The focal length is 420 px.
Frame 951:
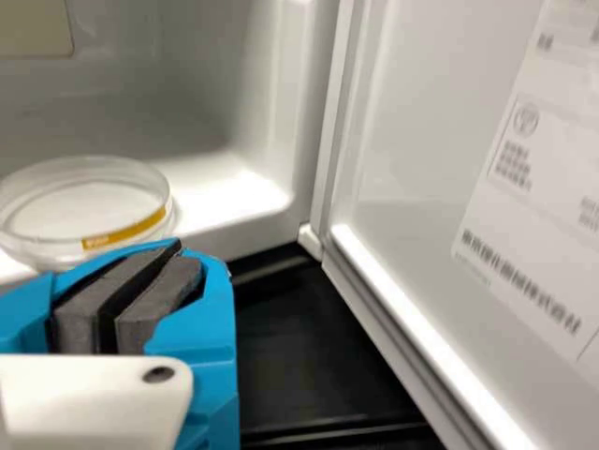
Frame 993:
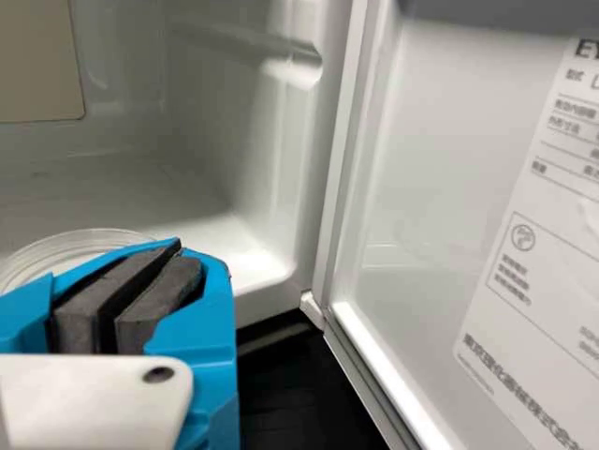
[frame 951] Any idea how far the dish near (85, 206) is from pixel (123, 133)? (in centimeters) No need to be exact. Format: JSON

{"value_cm": 13}

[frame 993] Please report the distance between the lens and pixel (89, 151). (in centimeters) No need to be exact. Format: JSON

{"value_cm": 46}

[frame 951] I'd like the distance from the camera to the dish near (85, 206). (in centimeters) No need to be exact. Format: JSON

{"value_cm": 28}

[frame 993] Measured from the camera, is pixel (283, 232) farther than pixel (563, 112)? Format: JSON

{"value": true}

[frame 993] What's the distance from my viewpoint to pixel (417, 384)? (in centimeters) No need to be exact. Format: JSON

{"value_cm": 22}

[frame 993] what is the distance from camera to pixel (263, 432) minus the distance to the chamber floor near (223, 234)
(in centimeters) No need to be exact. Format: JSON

{"value_cm": -6}

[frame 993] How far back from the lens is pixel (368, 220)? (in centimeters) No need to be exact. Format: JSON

{"value_cm": 24}

